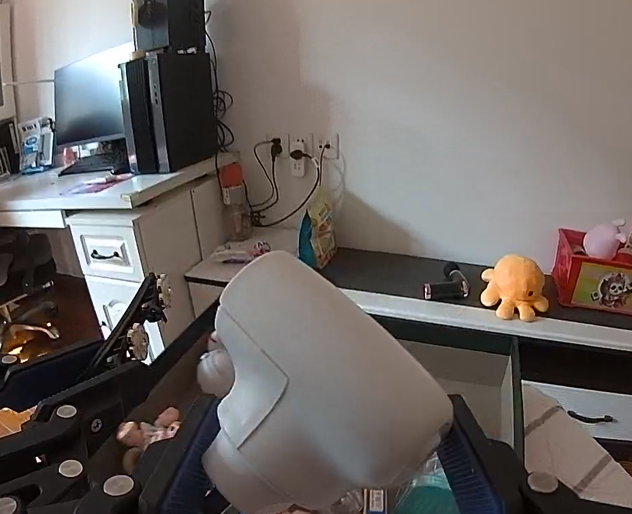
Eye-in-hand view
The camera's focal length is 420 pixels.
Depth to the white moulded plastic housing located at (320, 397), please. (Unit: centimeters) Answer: 6.9
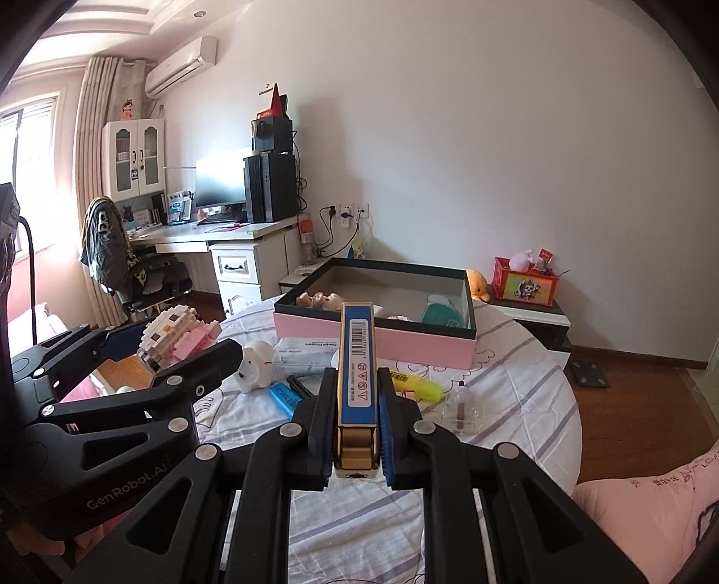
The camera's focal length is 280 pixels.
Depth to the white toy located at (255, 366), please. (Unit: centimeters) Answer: 28.7
